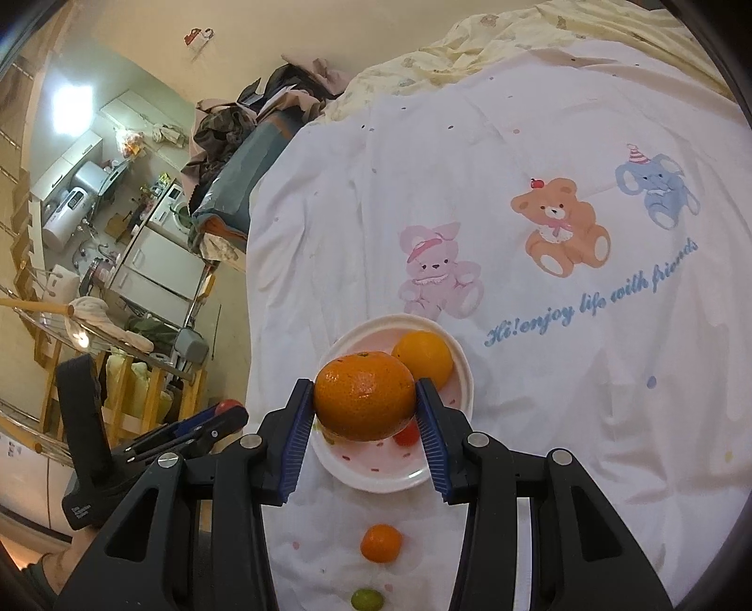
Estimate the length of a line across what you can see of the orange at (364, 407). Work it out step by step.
Actual size ≈ 3.6 cm
Endpoints: (364, 351), (364, 441)
Size in the image = 441 − 351 = 90 px
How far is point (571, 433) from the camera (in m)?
0.183
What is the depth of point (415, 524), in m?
0.227
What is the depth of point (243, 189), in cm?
54.9
